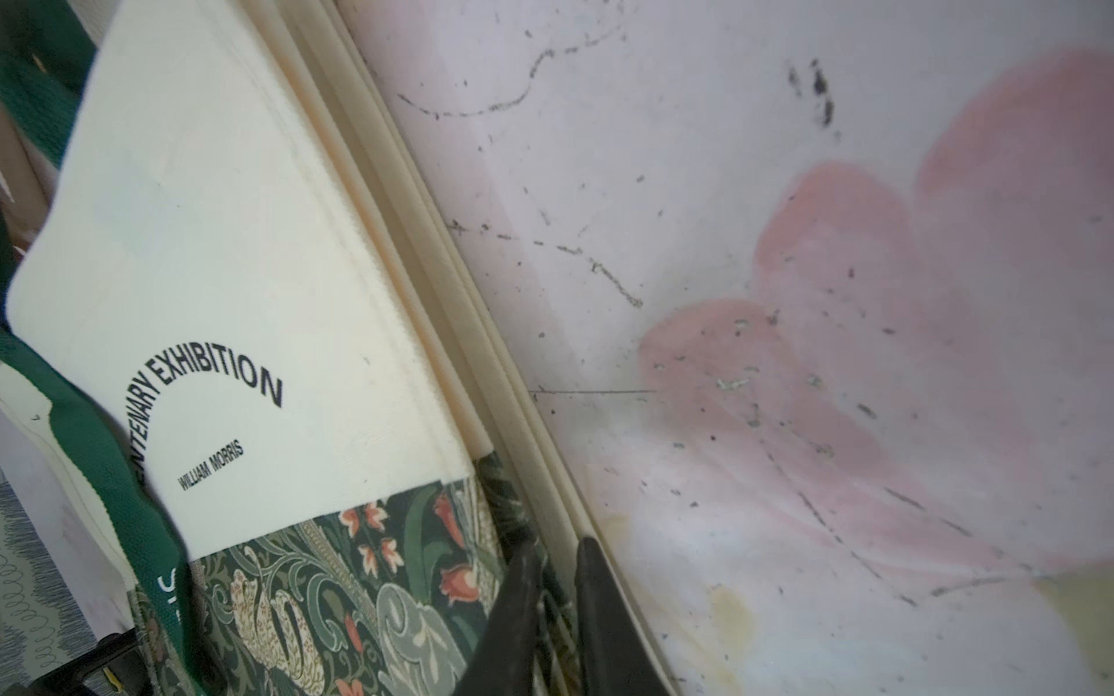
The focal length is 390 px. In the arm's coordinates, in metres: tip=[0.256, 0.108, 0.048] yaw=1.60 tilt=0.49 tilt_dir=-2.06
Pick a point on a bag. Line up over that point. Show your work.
Bag: pixel (210, 271)
Where the gripper would land: (601, 482)
Error right in the image ≈ -0.126 m
Error up in the image ≈ 0.062 m
Image right, in the arm's axes = (cos(yaw), sin(yaw)) = (cos(1.60), sin(1.60)) = (-0.029, 1.000)
Image up, in the arm's axes = (-sin(yaw), cos(yaw)) = (-1.000, -0.029)
Move = error right * image right + error up * image up = -0.126 * (-0.029, 1.000) + 0.062 * (-1.000, -0.029) = (-0.058, -0.128) m
Target = tip + move = (0.256, 0.108) + (-0.058, -0.128) = (0.198, -0.020) m
Length of the move = sqrt((-0.058)^2 + (-0.128)^2) = 0.141 m
Lined up to begin with (within 0.02 m)? 0.141 >= 0.02, so no
